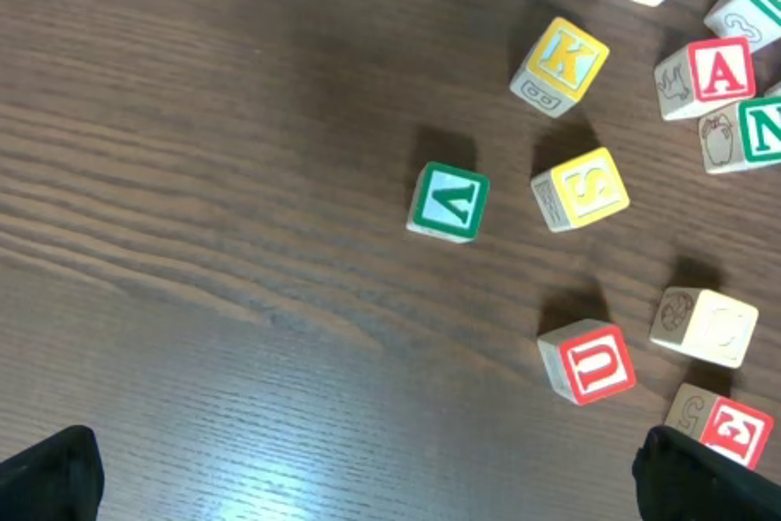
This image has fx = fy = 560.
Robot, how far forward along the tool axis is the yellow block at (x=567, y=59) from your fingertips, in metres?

0.204 m.

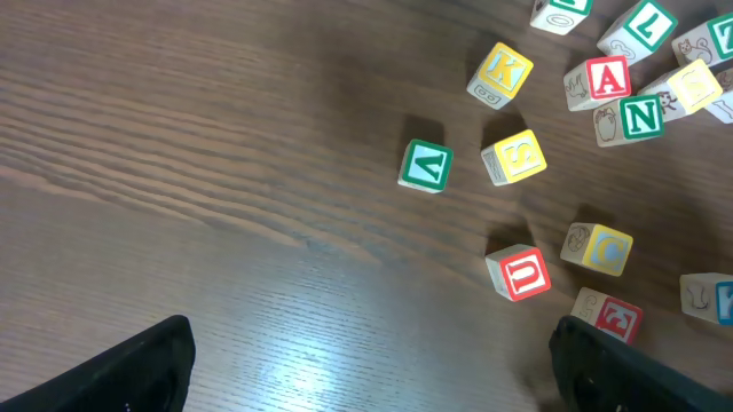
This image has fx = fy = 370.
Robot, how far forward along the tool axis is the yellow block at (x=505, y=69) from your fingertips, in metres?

0.206 m.

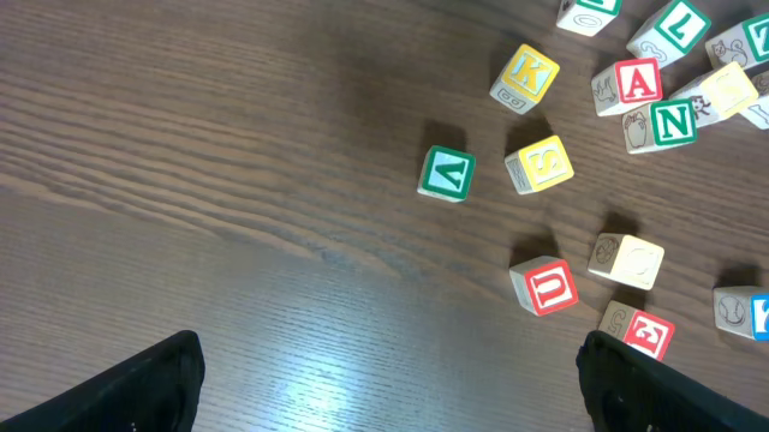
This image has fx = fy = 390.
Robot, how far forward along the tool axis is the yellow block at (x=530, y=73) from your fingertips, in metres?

0.203 m.

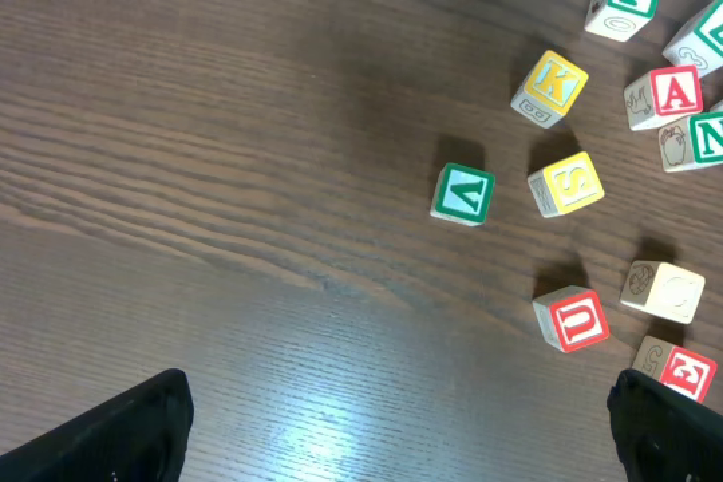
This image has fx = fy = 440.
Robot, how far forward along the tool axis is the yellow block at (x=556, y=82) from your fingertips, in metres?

0.206 m.

